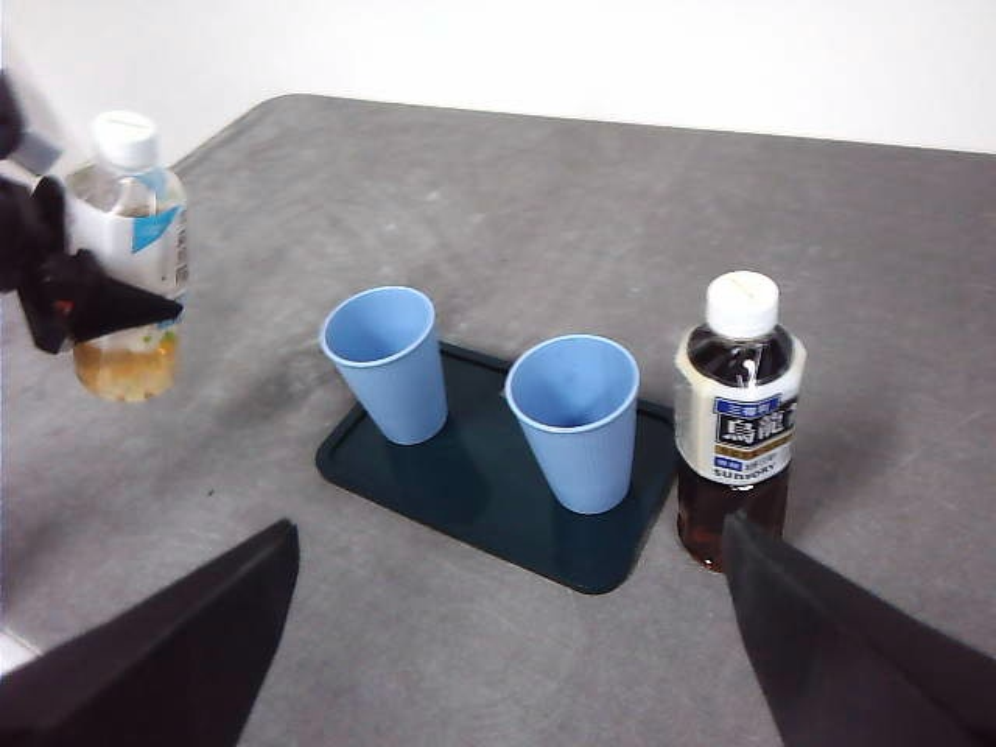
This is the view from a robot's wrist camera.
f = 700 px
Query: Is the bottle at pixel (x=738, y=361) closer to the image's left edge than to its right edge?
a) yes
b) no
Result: b
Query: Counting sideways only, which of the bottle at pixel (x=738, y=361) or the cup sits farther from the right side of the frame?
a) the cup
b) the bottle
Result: a
